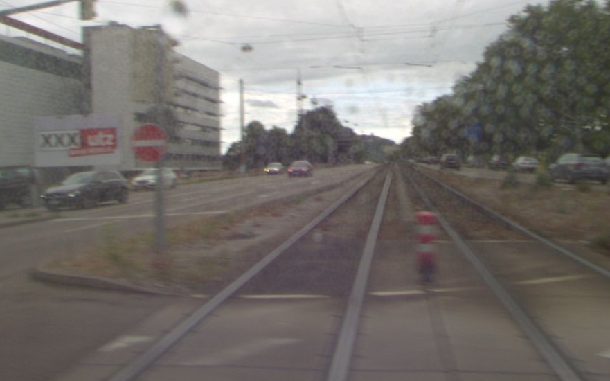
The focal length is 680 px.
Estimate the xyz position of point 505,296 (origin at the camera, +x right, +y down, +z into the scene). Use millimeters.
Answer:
(2148, 1090, 7359)

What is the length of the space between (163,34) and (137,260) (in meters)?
3.49

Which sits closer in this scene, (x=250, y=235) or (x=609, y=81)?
(x=250, y=235)

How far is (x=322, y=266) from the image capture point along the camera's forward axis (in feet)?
30.9

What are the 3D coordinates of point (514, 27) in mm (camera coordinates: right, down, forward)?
(23311, -17459, 75704)

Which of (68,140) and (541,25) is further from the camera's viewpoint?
(541,25)

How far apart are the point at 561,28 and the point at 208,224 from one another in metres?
57.9

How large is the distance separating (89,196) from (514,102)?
197ft

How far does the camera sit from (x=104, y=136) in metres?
58.1

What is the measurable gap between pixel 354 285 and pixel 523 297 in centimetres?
192

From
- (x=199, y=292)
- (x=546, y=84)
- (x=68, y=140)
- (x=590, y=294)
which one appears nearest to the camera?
(x=590, y=294)

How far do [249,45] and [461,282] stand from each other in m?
34.5

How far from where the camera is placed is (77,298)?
301 inches

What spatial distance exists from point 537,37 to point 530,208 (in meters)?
55.8

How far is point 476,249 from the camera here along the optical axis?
1107 centimetres

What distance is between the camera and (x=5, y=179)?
2994 centimetres

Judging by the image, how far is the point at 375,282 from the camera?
8.25 metres

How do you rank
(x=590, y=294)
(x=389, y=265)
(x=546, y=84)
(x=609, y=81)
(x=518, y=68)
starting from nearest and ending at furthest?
(x=590, y=294) → (x=389, y=265) → (x=609, y=81) → (x=546, y=84) → (x=518, y=68)

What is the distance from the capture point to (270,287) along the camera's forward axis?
804 cm

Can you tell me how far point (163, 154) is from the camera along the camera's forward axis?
10409 millimetres

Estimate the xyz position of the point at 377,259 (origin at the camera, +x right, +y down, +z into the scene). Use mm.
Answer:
(1070, 984, 10167)

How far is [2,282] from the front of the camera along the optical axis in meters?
8.78
